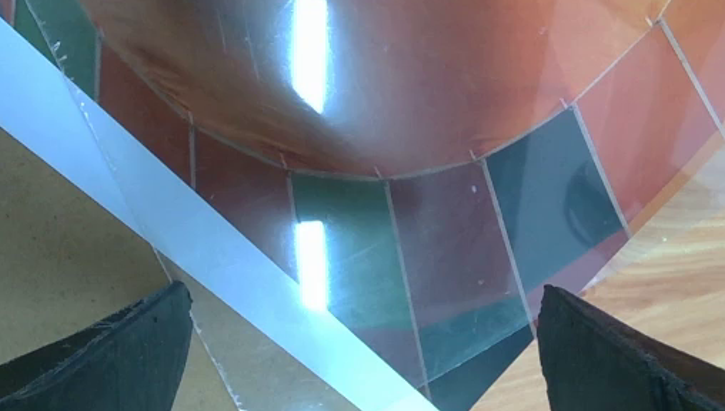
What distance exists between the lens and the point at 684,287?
0.253 metres

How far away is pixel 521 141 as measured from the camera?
0.180 meters

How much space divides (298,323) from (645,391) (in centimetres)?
9.9

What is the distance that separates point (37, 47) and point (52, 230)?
0.039m

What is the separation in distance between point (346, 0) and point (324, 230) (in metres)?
0.057

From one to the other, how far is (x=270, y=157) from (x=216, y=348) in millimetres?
54

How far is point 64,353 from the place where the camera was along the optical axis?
0.318 ft

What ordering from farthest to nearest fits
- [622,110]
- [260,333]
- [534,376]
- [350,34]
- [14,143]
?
[534,376]
[622,110]
[260,333]
[350,34]
[14,143]

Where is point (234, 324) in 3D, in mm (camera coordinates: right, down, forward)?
(-34, 31, 162)

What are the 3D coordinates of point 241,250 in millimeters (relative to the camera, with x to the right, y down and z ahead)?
(-30, 11, 155)

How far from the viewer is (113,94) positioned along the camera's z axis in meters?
0.129

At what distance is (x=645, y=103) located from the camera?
196 mm

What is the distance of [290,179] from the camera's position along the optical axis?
0.153 m

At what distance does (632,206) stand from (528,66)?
7.4cm

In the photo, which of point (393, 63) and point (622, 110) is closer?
point (393, 63)

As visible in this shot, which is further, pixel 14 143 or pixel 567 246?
pixel 567 246

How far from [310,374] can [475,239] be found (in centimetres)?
6.4

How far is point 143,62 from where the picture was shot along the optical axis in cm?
12.9

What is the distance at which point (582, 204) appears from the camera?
7.93 inches

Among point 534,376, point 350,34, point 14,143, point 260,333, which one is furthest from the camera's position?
point 534,376

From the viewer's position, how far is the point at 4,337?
5.43 inches

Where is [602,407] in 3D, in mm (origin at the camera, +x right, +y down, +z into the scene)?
(42, 36, 107)

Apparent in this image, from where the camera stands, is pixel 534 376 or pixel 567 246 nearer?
pixel 567 246
